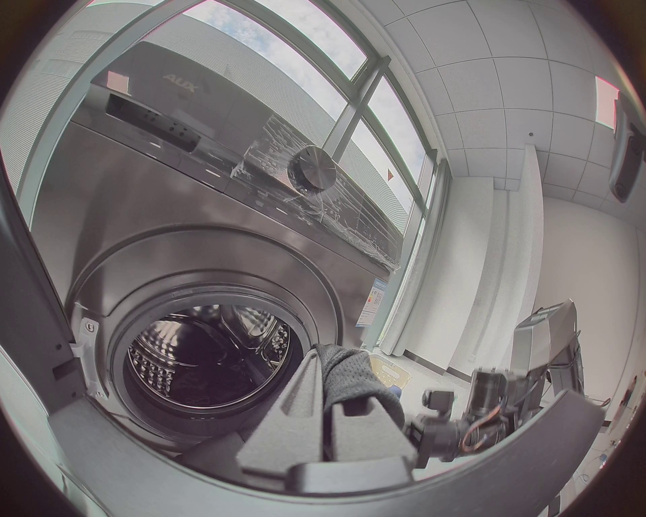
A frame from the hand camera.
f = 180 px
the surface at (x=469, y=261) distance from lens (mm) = 1891
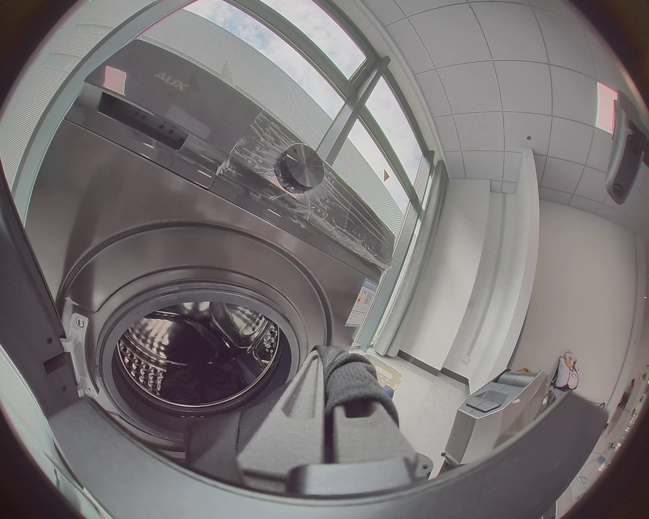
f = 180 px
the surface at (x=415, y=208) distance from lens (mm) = 2140
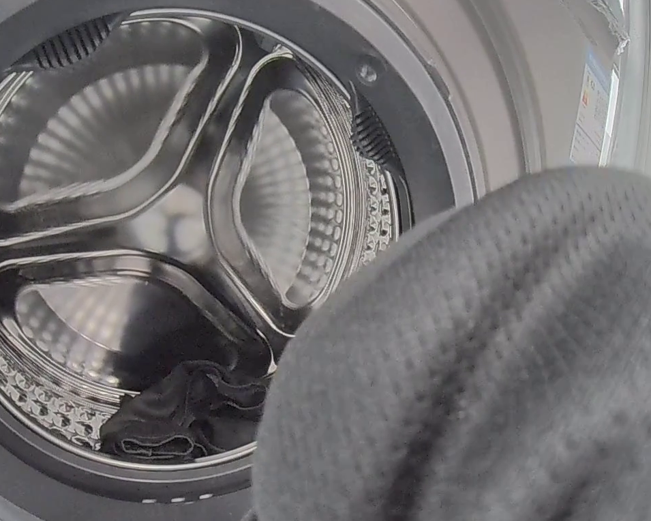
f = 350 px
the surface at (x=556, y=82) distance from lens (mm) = 205
